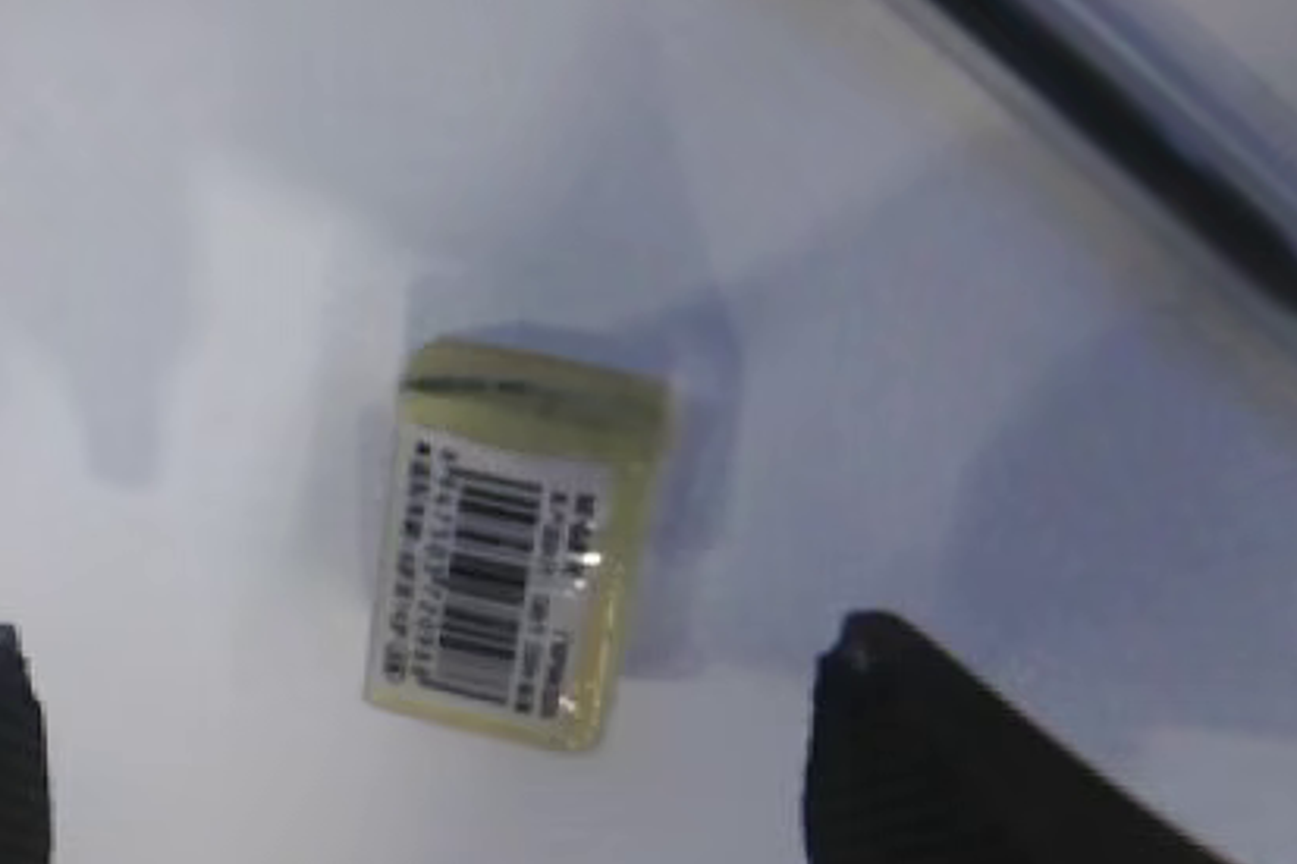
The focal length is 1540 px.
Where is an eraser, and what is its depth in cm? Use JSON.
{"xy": [516, 545], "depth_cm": 12.9}
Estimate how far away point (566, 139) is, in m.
0.13
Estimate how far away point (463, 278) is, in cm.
13.3
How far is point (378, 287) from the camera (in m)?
0.14
